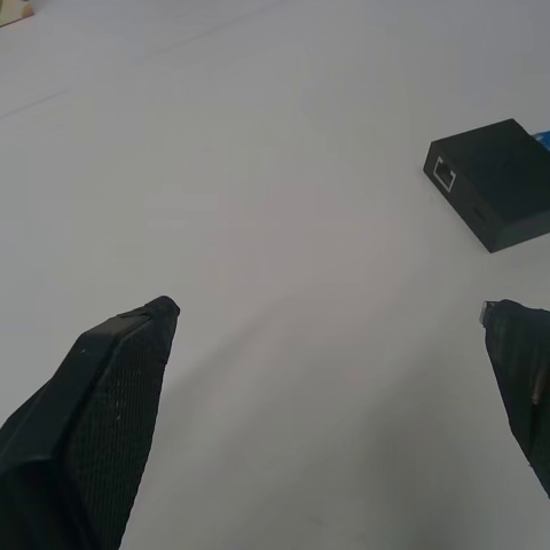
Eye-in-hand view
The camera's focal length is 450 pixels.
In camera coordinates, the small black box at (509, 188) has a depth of 19.2 centimetres.
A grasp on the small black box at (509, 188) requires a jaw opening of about 5.0 centimetres.
